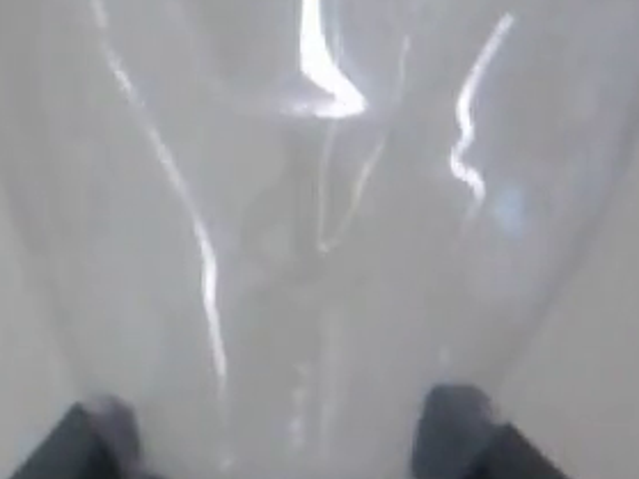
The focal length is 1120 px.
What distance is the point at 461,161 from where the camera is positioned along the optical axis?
0.28 m

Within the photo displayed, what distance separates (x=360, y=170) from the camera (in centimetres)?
28.0

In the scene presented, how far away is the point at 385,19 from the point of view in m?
0.29

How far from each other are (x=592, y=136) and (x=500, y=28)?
0.04 meters

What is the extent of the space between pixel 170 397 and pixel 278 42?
9.3cm

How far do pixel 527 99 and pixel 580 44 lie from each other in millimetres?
19

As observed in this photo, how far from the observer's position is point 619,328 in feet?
0.88

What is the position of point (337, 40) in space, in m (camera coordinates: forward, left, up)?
(0.287, -0.005, 0.050)

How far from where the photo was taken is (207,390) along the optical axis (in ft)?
0.87

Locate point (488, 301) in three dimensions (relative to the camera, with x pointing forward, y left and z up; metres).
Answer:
(0.272, -0.041, -0.015)

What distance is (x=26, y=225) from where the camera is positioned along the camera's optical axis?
27.4 cm

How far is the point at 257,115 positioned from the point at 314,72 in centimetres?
1.8

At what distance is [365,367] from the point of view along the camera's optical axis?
0.27 metres

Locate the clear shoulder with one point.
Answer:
(317, 99)

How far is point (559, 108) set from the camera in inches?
11.15
